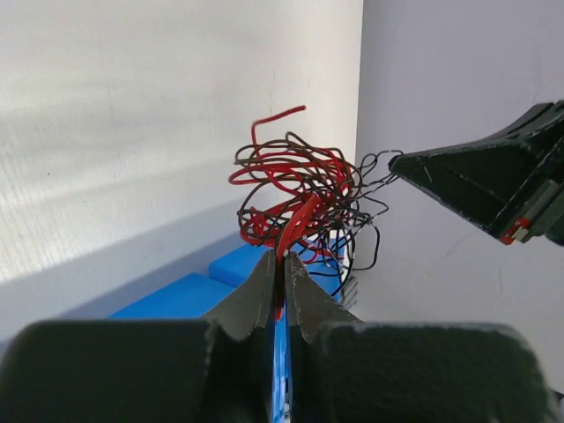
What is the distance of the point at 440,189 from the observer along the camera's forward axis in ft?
0.83

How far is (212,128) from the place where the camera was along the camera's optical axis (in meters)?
0.37

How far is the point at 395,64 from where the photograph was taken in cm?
66.5

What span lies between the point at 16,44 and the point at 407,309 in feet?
2.79

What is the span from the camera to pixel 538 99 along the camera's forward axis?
566 millimetres

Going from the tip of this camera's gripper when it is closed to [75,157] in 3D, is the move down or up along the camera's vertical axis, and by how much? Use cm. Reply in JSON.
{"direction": "up", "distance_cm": 6.3}

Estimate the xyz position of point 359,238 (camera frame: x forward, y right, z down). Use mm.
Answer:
(835, 182, 52)

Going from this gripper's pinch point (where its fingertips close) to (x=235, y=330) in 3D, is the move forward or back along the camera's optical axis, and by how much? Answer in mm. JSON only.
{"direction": "back", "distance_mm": 81}

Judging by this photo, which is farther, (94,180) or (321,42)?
(321,42)

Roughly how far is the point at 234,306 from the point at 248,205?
0.37m

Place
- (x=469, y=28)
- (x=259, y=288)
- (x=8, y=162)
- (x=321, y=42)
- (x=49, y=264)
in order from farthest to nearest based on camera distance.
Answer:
(x=469, y=28) → (x=321, y=42) → (x=49, y=264) → (x=8, y=162) → (x=259, y=288)

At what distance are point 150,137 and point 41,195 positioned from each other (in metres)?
0.10

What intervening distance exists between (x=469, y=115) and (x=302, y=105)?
0.34 m

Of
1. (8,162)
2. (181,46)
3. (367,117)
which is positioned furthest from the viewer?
(367,117)

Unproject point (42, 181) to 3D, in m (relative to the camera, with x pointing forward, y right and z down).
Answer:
(0.245, -0.174, -0.026)

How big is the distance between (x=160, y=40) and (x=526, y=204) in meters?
0.31

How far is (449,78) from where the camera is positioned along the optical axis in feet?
2.05

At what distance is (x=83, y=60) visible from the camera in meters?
0.25

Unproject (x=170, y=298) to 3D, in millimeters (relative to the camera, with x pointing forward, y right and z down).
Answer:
(341, -113, 80)

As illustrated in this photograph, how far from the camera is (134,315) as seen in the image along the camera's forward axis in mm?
313

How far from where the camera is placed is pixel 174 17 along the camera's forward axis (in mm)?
306

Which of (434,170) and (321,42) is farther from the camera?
(321,42)

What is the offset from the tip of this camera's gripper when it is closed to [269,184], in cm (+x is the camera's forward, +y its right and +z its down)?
(33.5, -2.0, -6.2)

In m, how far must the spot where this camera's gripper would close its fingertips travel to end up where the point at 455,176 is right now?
0.17

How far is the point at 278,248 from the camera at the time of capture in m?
0.14

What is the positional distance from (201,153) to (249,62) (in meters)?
0.13

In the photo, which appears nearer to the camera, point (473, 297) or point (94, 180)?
point (94, 180)
